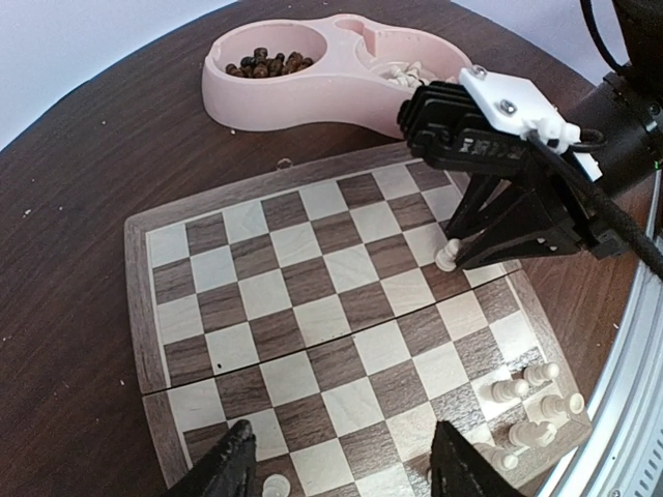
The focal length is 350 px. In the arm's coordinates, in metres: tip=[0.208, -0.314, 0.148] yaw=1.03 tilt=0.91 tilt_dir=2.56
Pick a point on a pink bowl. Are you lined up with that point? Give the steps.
Pink bowl: at (344, 88)
Going straight down, the gripper lands at: (335, 434)
Error right in the image ≈ 0.005 m
Error up in the image ≈ 0.287 m
Image right, in the arm's axes = (cos(yaw), sin(yaw)) = (cos(1.03), sin(1.03)) = (0.515, 0.857)
Image up, in the arm's axes = (-sin(yaw), cos(yaw)) = (-0.857, 0.515)
Move = error right × image right + error up × image up = 0.005 × (0.515, 0.857) + 0.287 × (-0.857, 0.515) = (-0.243, 0.152) m
Goal = tip + move = (0.208, -0.314) + (-0.243, 0.152) = (-0.035, -0.162) m
Distance to move = √((-0.243)² + 0.152²) = 0.287 m
Lined up (within 0.02 m)? 0.287 ≥ 0.02, so no
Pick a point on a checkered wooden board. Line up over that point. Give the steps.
Checkered wooden board: at (295, 311)
Going straight down, the gripper lands at: (335, 434)
Error right in the image ≈ -0.027 m
Error up in the image ≈ 0.077 m
Image right, in the arm's axes = (cos(yaw), sin(yaw)) = (cos(1.03), sin(1.03)) = (0.515, 0.857)
Image up, in the arm's axes = (-sin(yaw), cos(yaw)) = (-0.857, 0.515)
Move = error right × image right + error up × image up = -0.027 × (0.515, 0.857) + 0.077 × (-0.857, 0.515) = (-0.080, 0.017) m
Goal = tip + move = (0.208, -0.314) + (-0.080, 0.017) = (0.128, -0.297) m
Distance to move = √((-0.080)² + 0.017²) = 0.082 m
Already lined up (within 0.02 m)? 0.082 ≥ 0.02, so no
